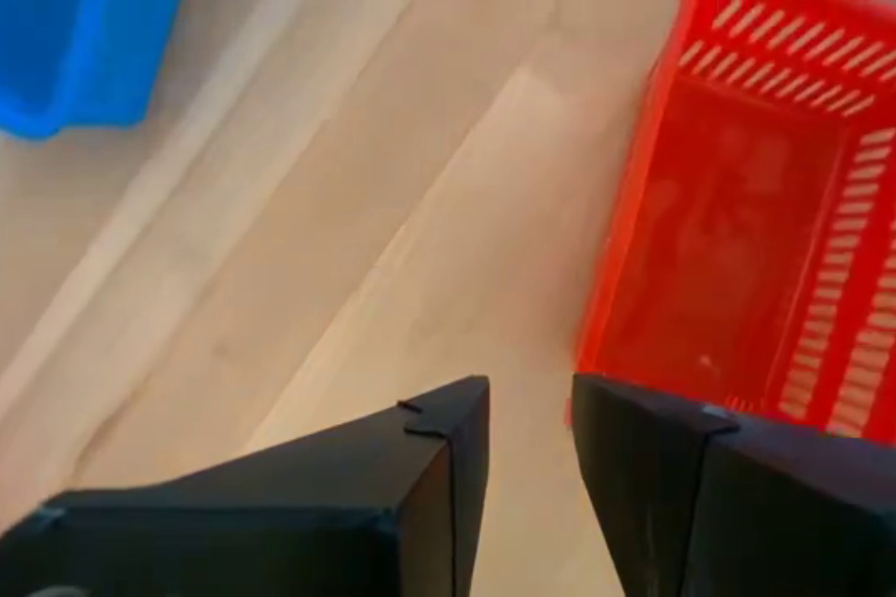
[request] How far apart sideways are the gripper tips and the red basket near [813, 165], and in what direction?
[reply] right by 13.4 cm
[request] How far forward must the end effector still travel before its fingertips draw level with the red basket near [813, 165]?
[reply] 14.0 cm
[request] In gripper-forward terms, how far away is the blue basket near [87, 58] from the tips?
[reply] 7.9 cm
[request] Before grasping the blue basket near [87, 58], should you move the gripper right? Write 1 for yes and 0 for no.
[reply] 0
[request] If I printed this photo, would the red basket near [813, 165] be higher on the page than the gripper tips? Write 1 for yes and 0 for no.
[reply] 1
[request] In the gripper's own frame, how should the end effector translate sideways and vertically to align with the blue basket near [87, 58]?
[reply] left by 12.9 cm, up by 6.9 cm
